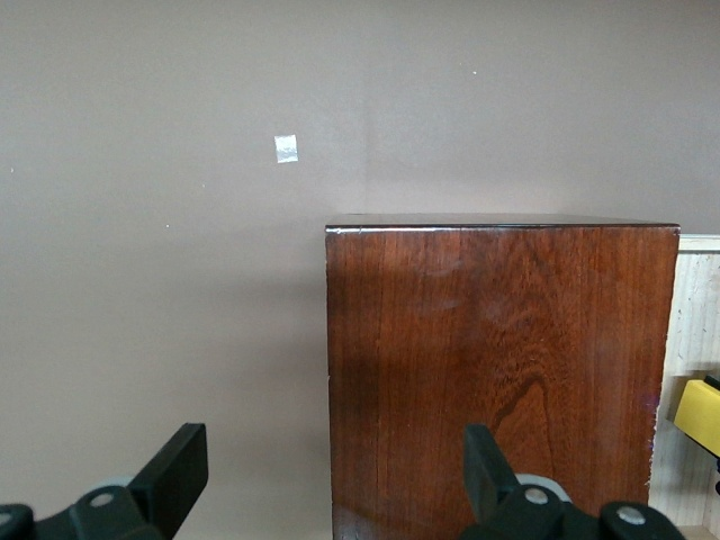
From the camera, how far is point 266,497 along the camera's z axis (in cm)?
57.5

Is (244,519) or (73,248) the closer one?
(73,248)

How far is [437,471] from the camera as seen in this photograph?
34.3 centimetres

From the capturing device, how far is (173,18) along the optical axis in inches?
18.68

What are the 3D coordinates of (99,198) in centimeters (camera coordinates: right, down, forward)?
(-30.9, -8.9, 50.6)

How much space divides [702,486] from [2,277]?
82.2 cm

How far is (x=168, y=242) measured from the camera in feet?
1.692

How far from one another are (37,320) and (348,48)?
492 mm

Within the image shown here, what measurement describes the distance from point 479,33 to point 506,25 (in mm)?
31

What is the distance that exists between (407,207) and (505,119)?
15.0cm

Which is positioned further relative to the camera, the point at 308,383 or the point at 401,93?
the point at 308,383

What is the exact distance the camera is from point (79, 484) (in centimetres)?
56.6

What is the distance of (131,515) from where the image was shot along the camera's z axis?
103 millimetres

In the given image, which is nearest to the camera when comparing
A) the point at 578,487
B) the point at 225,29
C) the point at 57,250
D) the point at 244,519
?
the point at 578,487

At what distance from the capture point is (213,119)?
1.618 feet

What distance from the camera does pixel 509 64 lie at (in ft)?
1.605

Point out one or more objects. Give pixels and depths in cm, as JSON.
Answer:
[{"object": "yellow block", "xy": [700, 414], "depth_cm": 39.0}, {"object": "box", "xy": [496, 359], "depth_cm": 32.7}, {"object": "drawer", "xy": [695, 298], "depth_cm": 42.0}]

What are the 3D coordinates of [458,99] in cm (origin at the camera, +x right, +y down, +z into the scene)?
(10.8, -20.0, 49.5)
